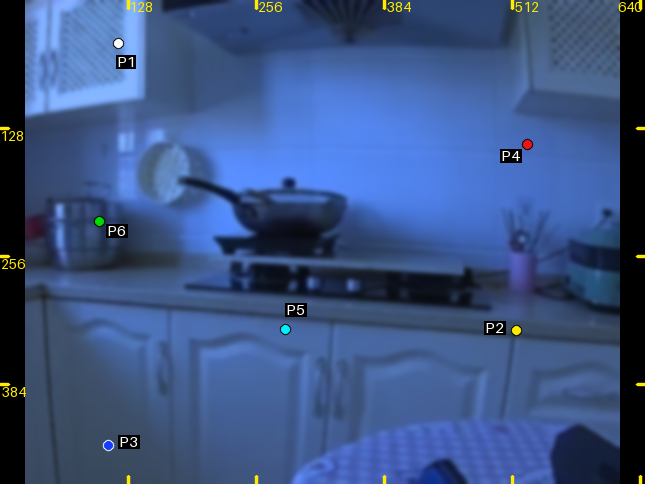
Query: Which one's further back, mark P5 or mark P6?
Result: mark P6
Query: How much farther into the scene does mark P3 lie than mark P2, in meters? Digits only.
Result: 0.25
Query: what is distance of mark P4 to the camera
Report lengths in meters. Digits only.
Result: 1.67
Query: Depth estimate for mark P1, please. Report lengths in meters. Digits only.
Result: 1.61
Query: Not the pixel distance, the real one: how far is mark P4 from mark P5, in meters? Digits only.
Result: 0.98
